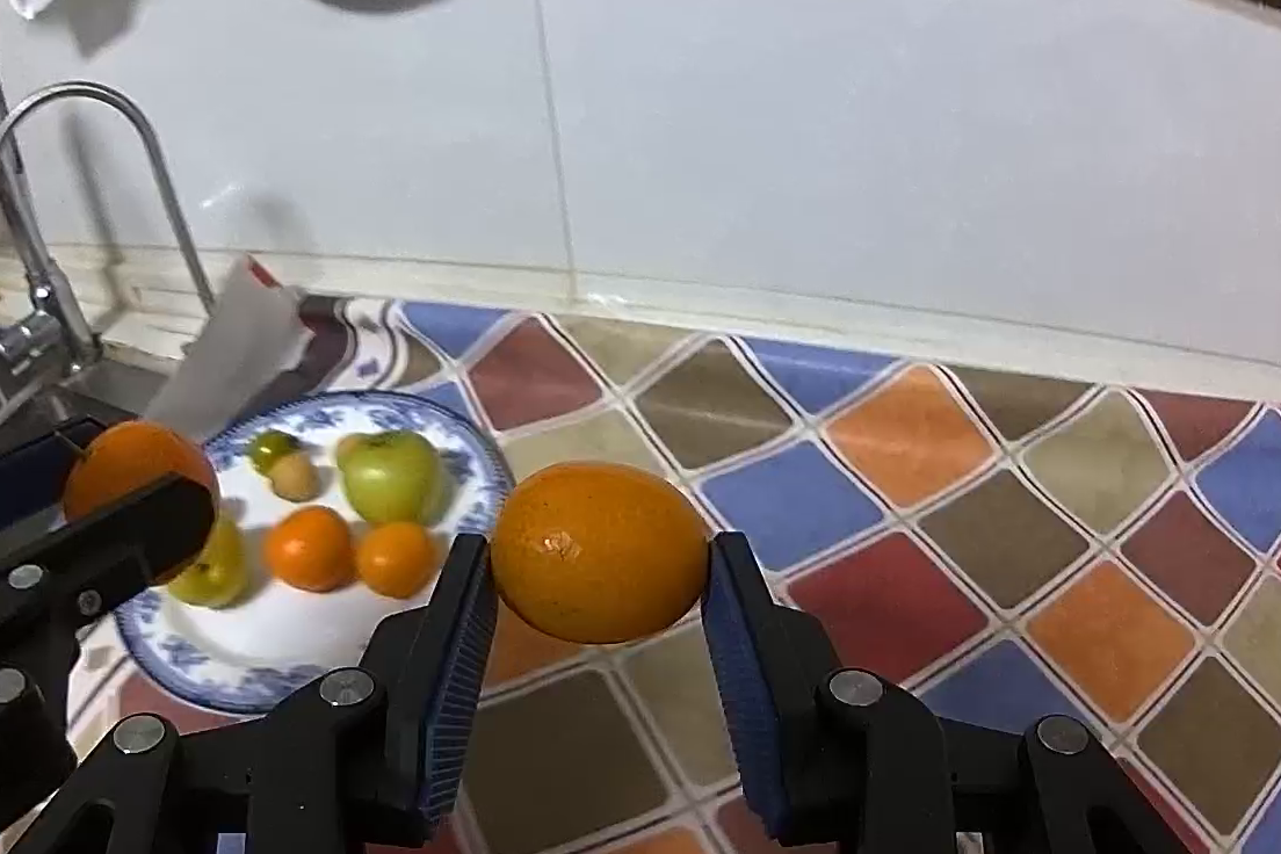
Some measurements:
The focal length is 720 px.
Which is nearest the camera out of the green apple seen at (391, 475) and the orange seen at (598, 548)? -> orange
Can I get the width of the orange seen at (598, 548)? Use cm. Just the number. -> 3.6
